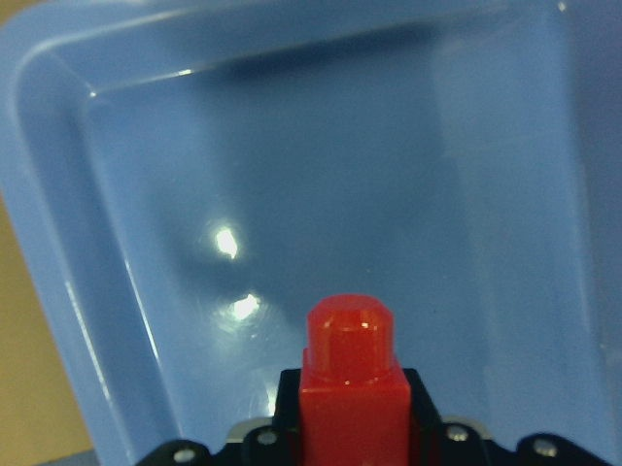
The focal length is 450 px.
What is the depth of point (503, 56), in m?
0.200
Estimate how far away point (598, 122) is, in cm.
20.4
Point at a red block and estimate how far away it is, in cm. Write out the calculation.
Location: (355, 388)
Opposite edges: (301, 380), (405, 380)
Size in the image = 405 - 301 = 104 px
Physical size ≈ 3.0 cm
Distance = focal length × physical size / size in the image = 450 × 3.0 / 104 = 13.0 cm
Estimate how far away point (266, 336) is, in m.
0.207
